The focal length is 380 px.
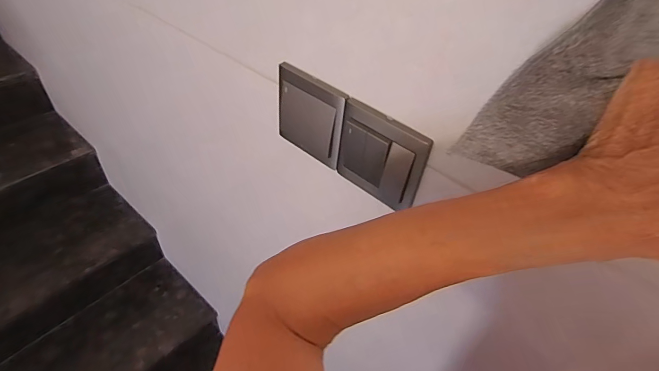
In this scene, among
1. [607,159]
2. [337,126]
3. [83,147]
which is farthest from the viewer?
[83,147]

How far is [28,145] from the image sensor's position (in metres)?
1.14

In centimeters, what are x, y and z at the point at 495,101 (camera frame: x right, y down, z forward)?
(9.4, -4.7, 21.3)

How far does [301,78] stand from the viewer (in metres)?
0.35

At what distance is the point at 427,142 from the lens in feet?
0.97

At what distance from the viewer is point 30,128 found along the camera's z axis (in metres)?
1.17

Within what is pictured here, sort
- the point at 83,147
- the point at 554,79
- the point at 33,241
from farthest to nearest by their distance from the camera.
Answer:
the point at 83,147 → the point at 33,241 → the point at 554,79

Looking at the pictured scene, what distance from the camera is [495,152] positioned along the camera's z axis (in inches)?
8.67

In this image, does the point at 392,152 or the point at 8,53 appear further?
the point at 8,53

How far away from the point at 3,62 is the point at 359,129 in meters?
1.43

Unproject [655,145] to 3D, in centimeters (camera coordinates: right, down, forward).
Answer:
(14.8, -1.8, 17.0)

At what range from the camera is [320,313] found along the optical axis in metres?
0.22

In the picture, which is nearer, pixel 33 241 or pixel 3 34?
pixel 33 241

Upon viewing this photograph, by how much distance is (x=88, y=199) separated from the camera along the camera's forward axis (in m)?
1.16

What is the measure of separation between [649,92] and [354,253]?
0.16m

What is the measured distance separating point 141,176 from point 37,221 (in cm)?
29.5

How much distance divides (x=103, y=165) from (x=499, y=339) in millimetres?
1189

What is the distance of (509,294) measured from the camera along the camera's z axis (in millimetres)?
534

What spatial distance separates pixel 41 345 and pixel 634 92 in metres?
1.31

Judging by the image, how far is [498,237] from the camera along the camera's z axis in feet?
0.64

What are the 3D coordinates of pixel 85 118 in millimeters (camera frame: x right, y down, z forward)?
(-750, -207, 1153)

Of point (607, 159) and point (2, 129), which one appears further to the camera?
point (2, 129)

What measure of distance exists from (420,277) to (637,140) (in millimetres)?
124
